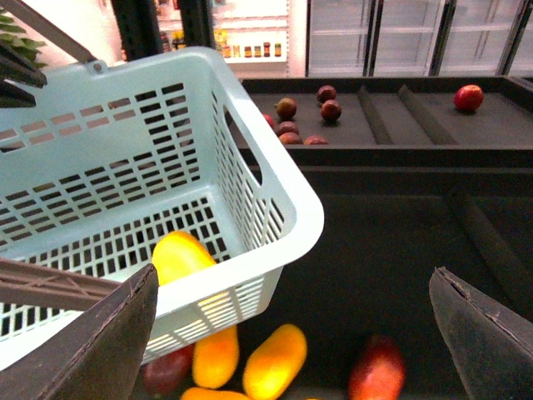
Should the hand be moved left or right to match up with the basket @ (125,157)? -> left
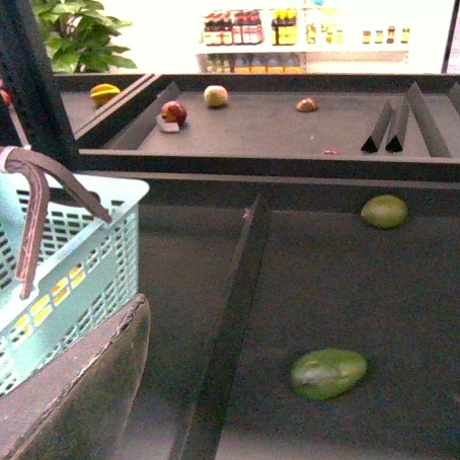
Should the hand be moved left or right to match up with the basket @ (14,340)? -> left
